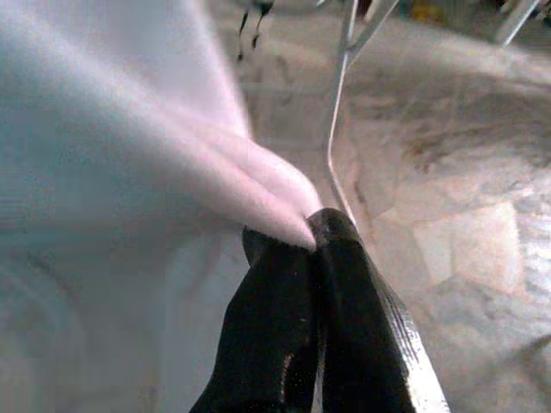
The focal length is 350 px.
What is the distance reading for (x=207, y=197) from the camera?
6.5cm

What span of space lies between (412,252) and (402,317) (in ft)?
3.016

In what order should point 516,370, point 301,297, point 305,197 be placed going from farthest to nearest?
point 516,370, point 305,197, point 301,297

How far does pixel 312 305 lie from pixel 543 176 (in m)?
1.416

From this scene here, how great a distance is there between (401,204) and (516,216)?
0.372m

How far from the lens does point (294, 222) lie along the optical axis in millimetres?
73

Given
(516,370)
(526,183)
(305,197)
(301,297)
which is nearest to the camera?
(301,297)

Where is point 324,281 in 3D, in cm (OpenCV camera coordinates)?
(0.9, 1.5, 6.5)

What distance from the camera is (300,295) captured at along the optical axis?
6.1 cm

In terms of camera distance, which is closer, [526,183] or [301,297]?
[301,297]

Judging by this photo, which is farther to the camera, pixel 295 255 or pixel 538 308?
pixel 538 308

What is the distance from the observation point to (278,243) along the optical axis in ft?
0.230

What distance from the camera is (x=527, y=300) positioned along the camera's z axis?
892mm

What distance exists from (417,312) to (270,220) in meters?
0.867

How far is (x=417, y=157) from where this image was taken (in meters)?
1.103

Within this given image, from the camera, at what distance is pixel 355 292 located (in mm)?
62

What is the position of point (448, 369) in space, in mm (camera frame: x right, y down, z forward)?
(387, 372, 774)

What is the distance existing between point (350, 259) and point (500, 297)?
1.017m

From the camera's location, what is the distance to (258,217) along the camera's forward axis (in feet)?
0.225

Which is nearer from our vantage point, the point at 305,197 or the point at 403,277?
the point at 305,197

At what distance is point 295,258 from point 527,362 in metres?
1.012

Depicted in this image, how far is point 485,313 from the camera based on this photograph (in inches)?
33.67

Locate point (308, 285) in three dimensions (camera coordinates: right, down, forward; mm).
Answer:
(6, 15, 64)
